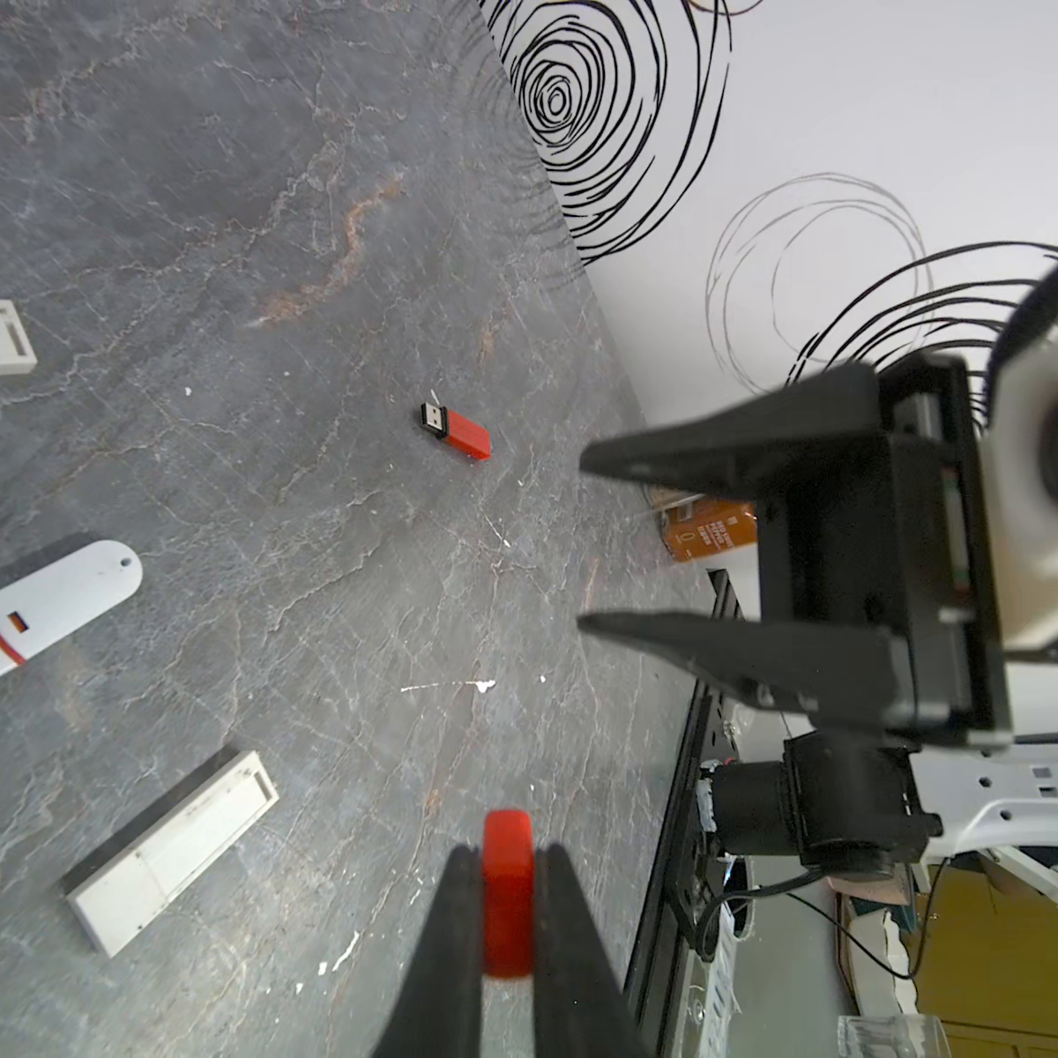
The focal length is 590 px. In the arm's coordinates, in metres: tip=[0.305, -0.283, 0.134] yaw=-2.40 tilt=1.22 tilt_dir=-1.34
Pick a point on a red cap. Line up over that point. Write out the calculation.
Red cap: pixel (508, 916)
Going straight down, the gripper lands at: (147, 872)
Error right in the image ≈ -0.005 m (measured in the arm's xy plane; from this camera angle, the point appears right of the landing spot)
Error up in the image ≈ -0.006 m
Image right, in the arm's axes = (cos(yaw), sin(yaw)) = (cos(-2.40), sin(-2.40)) = (-0.737, -0.675)
Image up, in the arm's axes = (-sin(yaw), cos(yaw)) = (0.675, -0.737)
Move = error right × image right + error up × image up = -0.005 × (-0.737, -0.675) + (-0.006) × (0.675, -0.737) = (0.000, 0.008) m
Goal = tip + move = (0.305, -0.283) + (0.000, 0.008) = (0.305, -0.275) m
Length of the move = √(0.000² + 0.008²) = 0.008 m
Lined up before the move (within 0.02 m)? 0.008 < 0.02, so yes
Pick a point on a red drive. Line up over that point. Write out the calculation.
Red drive: pixel (456, 432)
Going straight down, the gripper lands at: (147, 872)
Error right in the image ≈ 0.108 m
Error up in the image ≈ 0.201 m
Image right, in the arm's axes = (cos(yaw), sin(yaw)) = (cos(-2.40), sin(-2.40)) = (-0.737, -0.675)
Image up, in the arm's axes = (-sin(yaw), cos(yaw)) = (0.675, -0.737)
Move = error right × image right + error up × image up = 0.108 × (-0.737, -0.675) + 0.201 × (0.675, -0.737) = (0.056, -0.221) m
Goal = tip + move = (0.305, -0.283) + (0.056, -0.221) = (0.361, -0.504) m
Length of the move = √(0.056² + (-0.221)²) = 0.228 m
Lined up before the move (within 0.02 m)? 0.228 ≥ 0.02, so no
